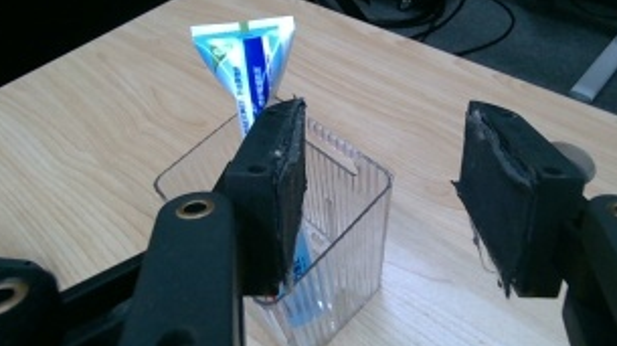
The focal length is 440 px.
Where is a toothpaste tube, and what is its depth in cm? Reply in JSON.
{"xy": [243, 47], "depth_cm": 24.5}
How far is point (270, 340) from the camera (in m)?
0.282
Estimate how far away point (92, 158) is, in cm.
41.0
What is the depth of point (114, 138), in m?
0.427
